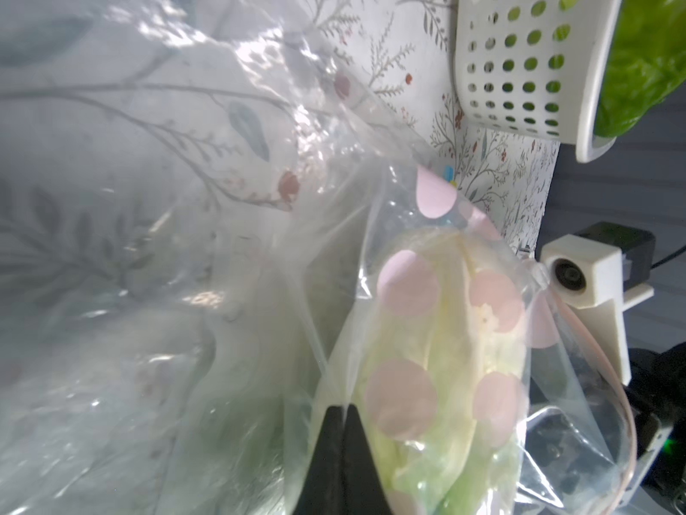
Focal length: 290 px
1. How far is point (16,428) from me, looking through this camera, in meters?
About 0.081m from the camera.
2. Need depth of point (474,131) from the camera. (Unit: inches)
It's about 10.2in away.
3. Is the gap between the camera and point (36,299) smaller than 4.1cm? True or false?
false
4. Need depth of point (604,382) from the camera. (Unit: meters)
About 0.170m from the camera.
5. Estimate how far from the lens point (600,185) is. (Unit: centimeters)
About 56.0cm from the camera.
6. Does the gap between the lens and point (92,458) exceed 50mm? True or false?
true
